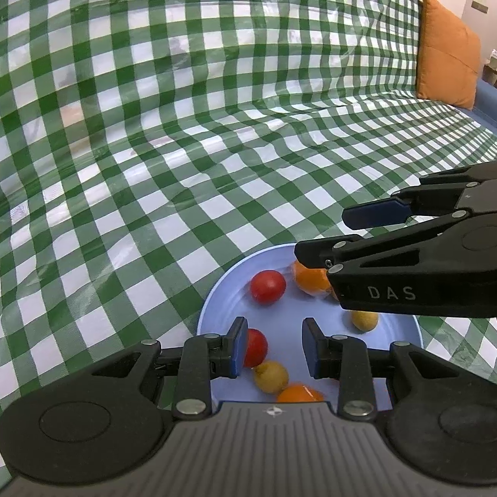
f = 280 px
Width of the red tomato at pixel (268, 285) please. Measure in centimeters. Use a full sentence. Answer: A gripper closing on the red tomato at pixel (268, 285) needs an opening of about 3.3 centimeters.
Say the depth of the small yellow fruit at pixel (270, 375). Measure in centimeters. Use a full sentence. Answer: Seen from the camera, the small yellow fruit at pixel (270, 375) lies at a depth of 20.3 centimeters.
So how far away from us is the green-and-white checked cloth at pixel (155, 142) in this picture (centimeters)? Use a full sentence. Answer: From where the picture was taken, the green-and-white checked cloth at pixel (155, 142) is about 39.3 centimeters away.
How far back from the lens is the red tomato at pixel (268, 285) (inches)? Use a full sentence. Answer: Measured from the camera, the red tomato at pixel (268, 285) is 10.0 inches away.
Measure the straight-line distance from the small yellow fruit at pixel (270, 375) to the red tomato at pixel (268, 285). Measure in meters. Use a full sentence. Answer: The direct distance between the small yellow fruit at pixel (270, 375) and the red tomato at pixel (268, 285) works out to 0.082 meters.
